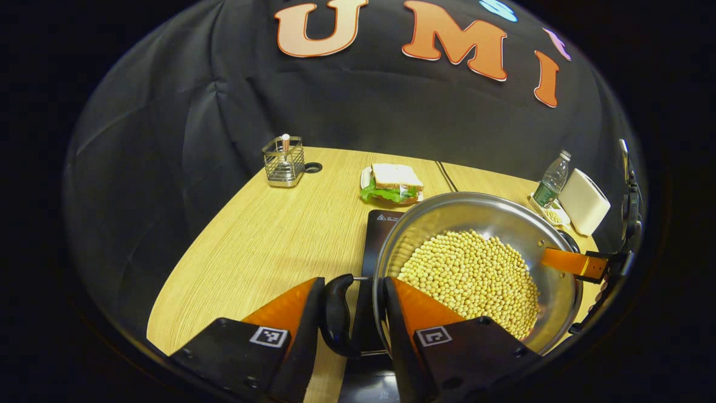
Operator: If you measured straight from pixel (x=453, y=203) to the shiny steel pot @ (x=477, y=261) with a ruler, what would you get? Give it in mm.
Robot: 95 mm
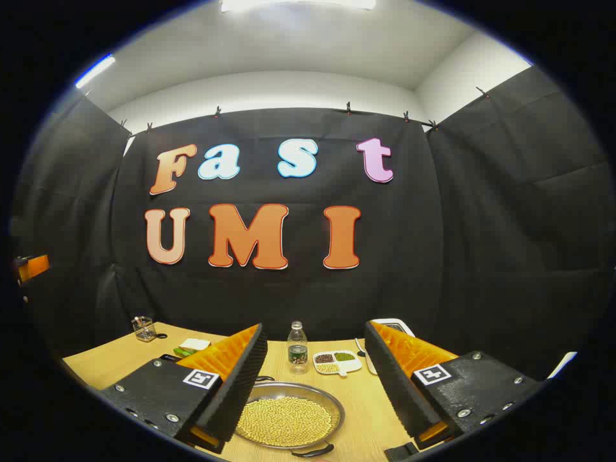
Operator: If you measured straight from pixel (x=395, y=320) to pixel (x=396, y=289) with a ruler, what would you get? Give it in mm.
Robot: 256 mm
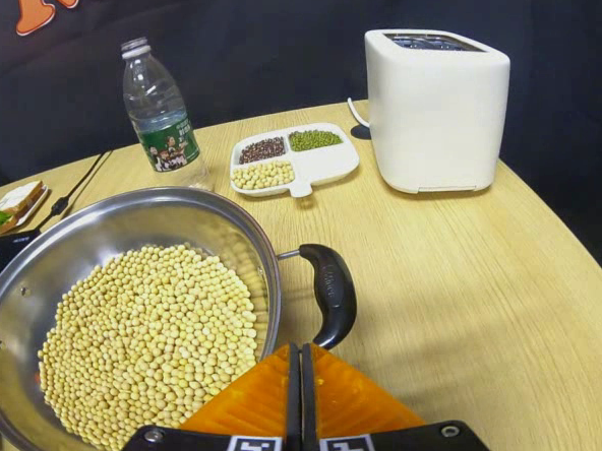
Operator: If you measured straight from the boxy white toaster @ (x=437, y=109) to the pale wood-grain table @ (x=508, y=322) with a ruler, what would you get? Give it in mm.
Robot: 200 mm
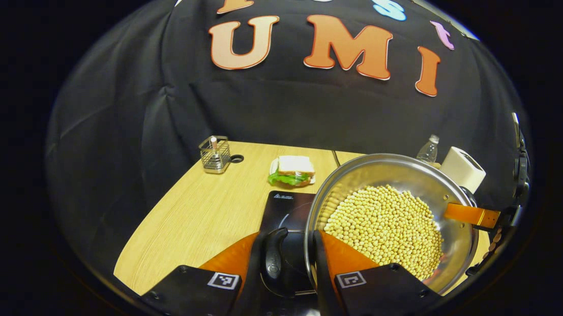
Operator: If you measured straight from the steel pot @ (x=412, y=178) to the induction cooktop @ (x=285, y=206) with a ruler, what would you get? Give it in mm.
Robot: 267 mm
